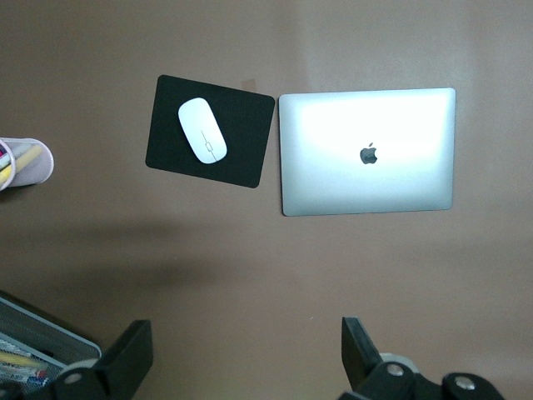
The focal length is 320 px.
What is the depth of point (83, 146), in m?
0.57
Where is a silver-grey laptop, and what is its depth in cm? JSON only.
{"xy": [363, 152], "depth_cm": 56.2}
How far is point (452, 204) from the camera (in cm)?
57.8
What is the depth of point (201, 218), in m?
0.59
